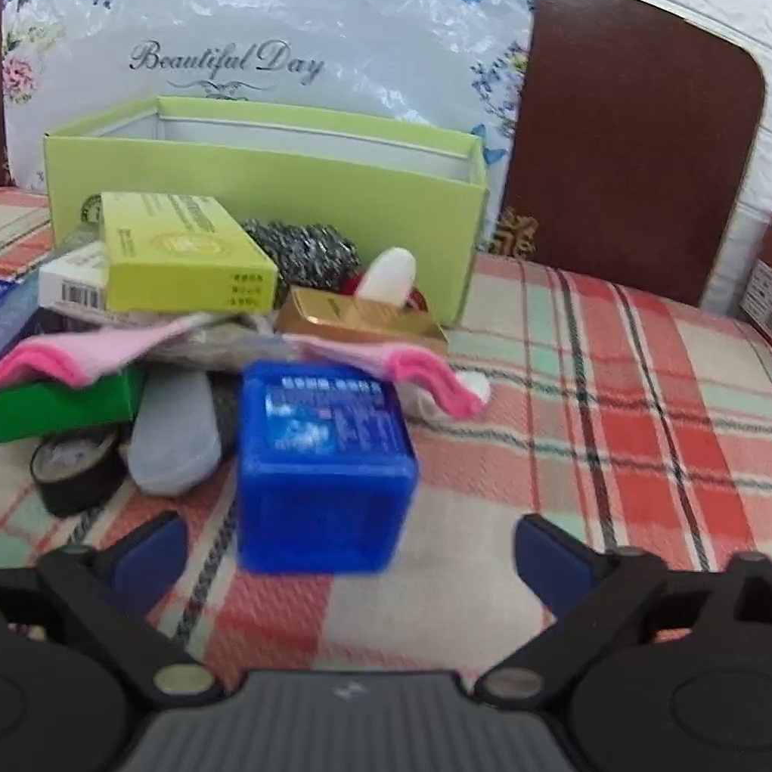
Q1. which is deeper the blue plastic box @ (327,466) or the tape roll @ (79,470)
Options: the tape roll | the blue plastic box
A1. the tape roll

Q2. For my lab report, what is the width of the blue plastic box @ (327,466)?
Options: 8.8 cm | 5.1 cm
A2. 5.1 cm

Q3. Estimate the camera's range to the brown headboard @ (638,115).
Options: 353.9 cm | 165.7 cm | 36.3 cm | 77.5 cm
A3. 36.3 cm

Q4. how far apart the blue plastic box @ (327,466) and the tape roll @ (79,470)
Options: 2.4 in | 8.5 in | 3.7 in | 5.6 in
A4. 3.7 in

